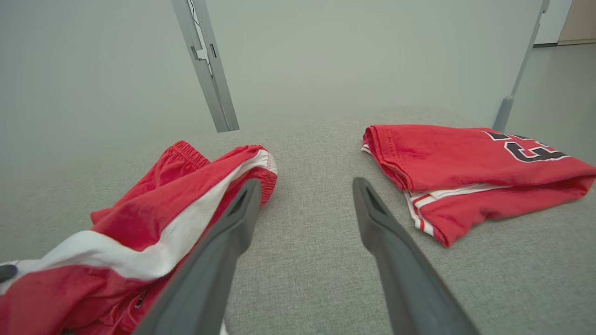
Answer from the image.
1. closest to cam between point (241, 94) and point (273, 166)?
point (273, 166)
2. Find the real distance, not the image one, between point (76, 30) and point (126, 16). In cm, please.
about 14.7 cm
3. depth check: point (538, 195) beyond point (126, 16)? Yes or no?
no
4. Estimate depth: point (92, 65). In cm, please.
about 62.1 cm
